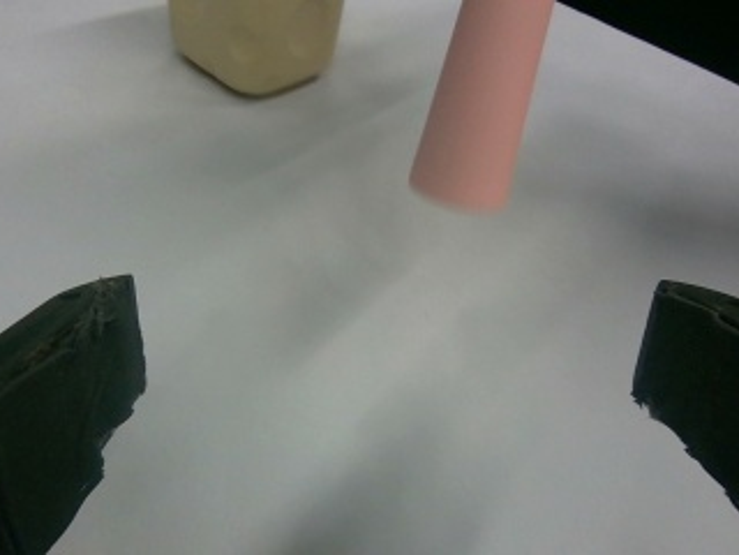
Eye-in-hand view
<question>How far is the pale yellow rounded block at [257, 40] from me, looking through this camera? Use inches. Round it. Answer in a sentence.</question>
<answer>The pale yellow rounded block at [257, 40] lies at roughly 10 in from the camera.</answer>
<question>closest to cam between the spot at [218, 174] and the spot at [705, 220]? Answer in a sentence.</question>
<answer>Comparing how far the spot at [218, 174] and the spot at [705, 220] are from the camera, the nearer is the spot at [218, 174].</answer>
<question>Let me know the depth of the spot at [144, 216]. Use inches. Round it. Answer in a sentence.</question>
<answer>The distance between the lens and the spot at [144, 216] is 9 in.</answer>
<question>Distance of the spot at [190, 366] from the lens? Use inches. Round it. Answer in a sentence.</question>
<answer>By my estimate, the spot at [190, 366] is 7 in from the camera.</answer>
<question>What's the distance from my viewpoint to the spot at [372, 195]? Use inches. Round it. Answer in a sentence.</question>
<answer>The camera is separated from the spot at [372, 195] by 10 in.</answer>
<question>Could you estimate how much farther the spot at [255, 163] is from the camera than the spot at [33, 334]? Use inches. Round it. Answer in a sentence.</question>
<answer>The depth offset of the spot at [255, 163] relative to the spot at [33, 334] is 8 in.</answer>
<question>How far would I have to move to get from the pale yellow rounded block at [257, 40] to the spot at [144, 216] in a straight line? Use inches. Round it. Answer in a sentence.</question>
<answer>In the real scene, the pale yellow rounded block at [257, 40] and the spot at [144, 216] are separated by 4 in, point to point.</answer>
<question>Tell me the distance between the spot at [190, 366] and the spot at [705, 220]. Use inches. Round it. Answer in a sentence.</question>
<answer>The vector from the spot at [190, 366] to the spot at [705, 220] has a length of 12 in.</answer>
